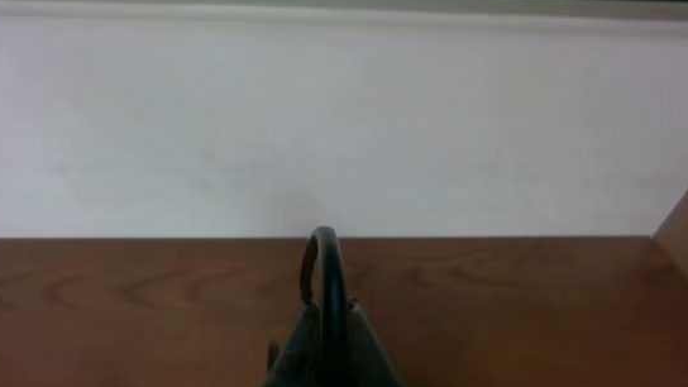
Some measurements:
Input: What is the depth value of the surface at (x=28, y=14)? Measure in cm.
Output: 43.0 centimeters
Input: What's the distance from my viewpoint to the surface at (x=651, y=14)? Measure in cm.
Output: 52.0 centimeters
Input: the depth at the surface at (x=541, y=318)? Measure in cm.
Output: 61.3 centimeters
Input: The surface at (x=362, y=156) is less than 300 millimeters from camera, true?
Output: nope
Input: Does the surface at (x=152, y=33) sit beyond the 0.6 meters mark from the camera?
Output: nope
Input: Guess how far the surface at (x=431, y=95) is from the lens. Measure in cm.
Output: 53.6 centimeters
